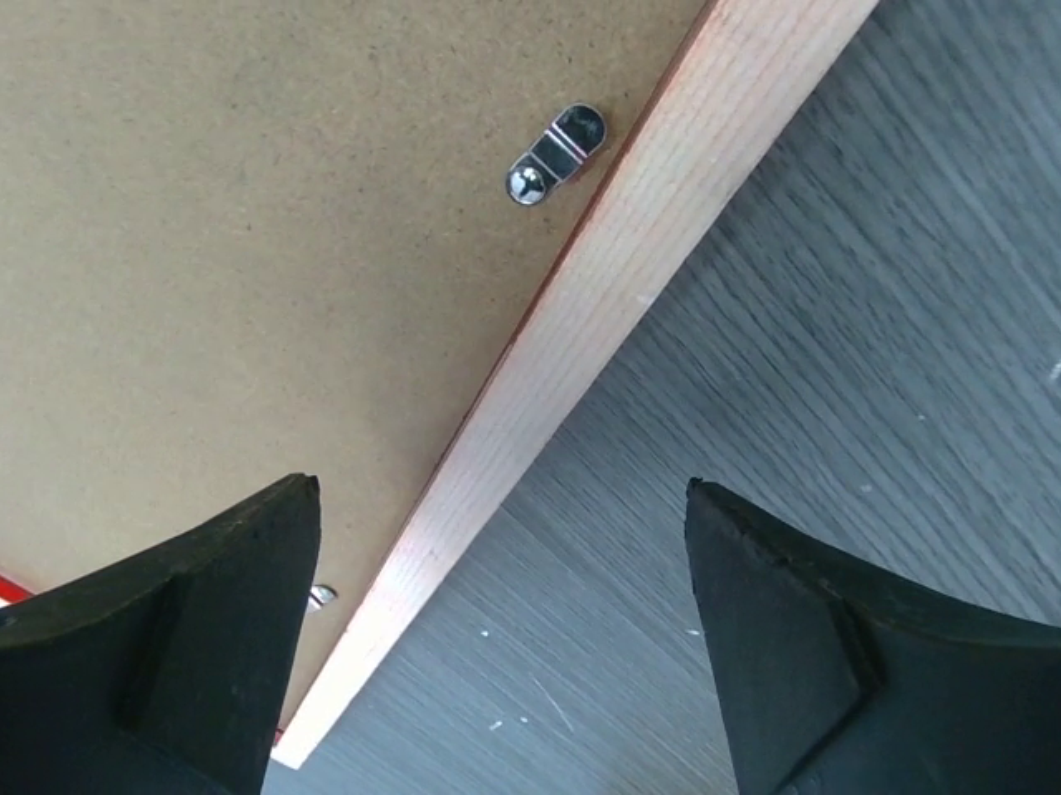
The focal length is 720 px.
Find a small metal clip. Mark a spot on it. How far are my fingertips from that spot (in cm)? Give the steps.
Where the fingertips would meet: at (501, 488), depth ≈ 14.9 cm
Small metal clip: at (574, 136), depth ≈ 11.6 cm
Forward = object depth - fingertip depth = 11.6 - 14.9 = -3.3 cm
Right of the fingertips ≈ 1.2 cm
Down from the fingertips ≈ -6.1 cm
Total distance = √(forward² + right² + down²) = √((-3.3)² + 1.2² + (-6.1)²) = 7.0 cm
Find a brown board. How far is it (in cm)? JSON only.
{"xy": [179, 252], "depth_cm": 17.1}
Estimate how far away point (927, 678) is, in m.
0.06
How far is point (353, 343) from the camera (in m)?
0.17
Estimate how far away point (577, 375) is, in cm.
13.9
